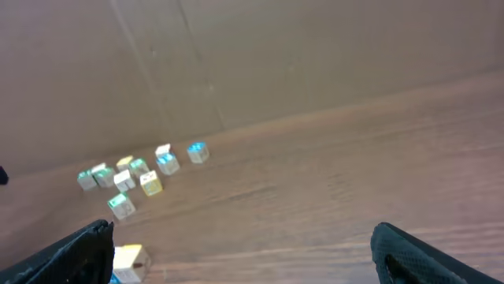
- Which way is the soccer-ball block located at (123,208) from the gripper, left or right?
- Left
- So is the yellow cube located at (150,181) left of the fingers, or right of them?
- Left
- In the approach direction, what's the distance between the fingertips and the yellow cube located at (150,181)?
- 32.0 centimeters
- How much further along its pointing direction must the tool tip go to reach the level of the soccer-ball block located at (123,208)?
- 27.0 centimeters
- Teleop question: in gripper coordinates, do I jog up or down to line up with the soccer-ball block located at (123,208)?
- Down
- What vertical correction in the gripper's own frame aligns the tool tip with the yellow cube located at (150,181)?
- Down: 18.9 centimeters
